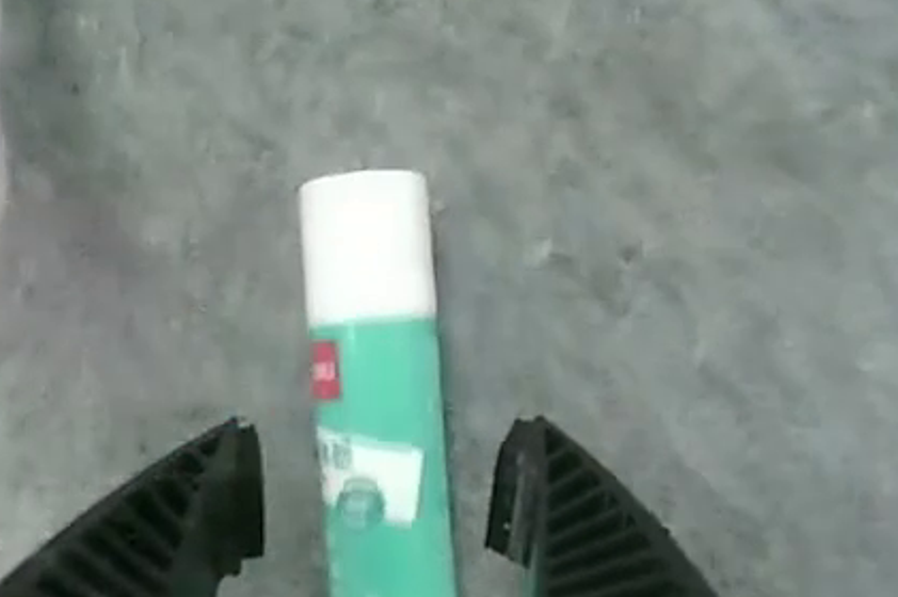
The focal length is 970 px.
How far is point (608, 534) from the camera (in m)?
0.110
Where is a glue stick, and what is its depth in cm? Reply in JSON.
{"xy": [374, 320], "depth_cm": 14.5}
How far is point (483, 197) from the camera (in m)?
0.157
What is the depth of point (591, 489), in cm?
11.9
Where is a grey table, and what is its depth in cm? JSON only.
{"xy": [771, 84], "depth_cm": 14.8}
